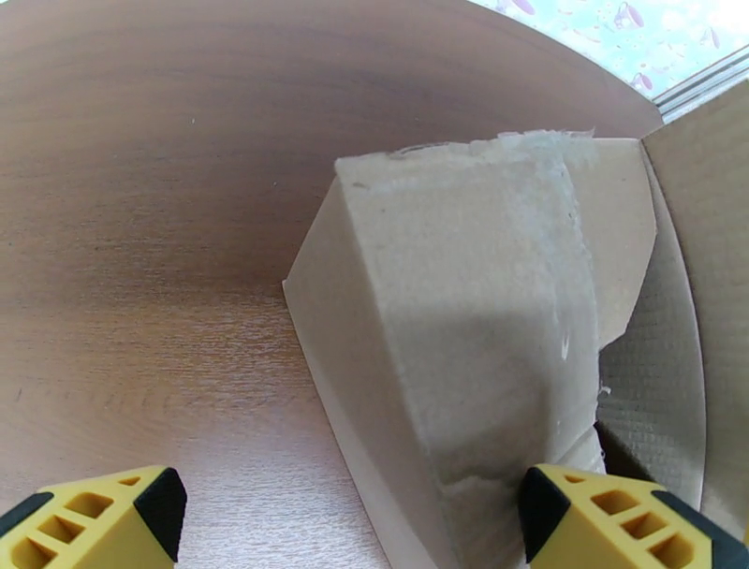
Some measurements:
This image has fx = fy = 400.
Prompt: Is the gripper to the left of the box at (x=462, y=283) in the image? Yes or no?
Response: yes

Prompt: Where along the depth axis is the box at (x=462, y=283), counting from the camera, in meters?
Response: The range from the camera to the box at (x=462, y=283) is 0.084 meters.

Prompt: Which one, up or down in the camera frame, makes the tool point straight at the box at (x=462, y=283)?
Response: For pointing at the box at (x=462, y=283), the required shift in the wrist image is up.

